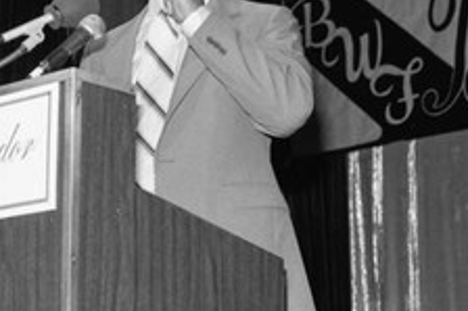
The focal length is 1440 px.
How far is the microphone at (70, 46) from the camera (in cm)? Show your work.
Opposite edges: (33, 78), (97, 14)
Physical size across the view ≈ 15.2 cm
Size in pixels = √((97 - 33)² + (78 - 14)²) = 91 px
Distance from the camera = focal length · physical size / size in pixels = 1440 · 15.2 / 91 = 240.5 cm
